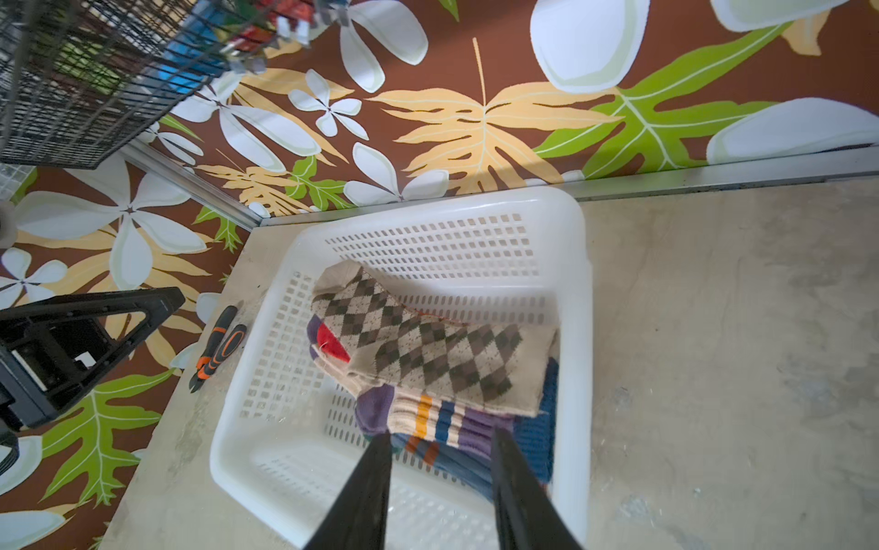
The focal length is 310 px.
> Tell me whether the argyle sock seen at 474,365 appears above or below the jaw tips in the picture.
Above.
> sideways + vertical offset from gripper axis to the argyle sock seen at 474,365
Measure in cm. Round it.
Right: 3 cm, then down: 9 cm.
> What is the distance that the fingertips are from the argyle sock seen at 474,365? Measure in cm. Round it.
16 cm.
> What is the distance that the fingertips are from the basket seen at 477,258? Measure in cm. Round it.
24 cm.
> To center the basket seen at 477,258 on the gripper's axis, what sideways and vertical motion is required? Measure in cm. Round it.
Right: 4 cm, then down: 4 cm.
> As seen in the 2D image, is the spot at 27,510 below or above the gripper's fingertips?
Below.
